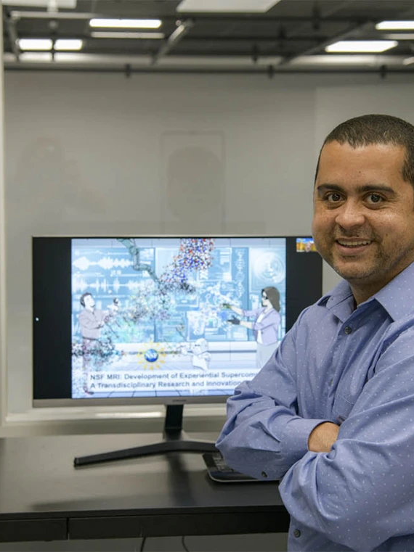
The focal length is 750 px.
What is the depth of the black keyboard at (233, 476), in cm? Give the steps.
Opposite edges: (203, 453), (266, 482)
Actual size ~ 17.9 cm
Size in the image = sqrt((266 - 203)**2 + (482 - 453)**2) = 69 px
Depth = focal length * actual size / size in the image = 750 * 17.9 / 69 = 194.6 cm
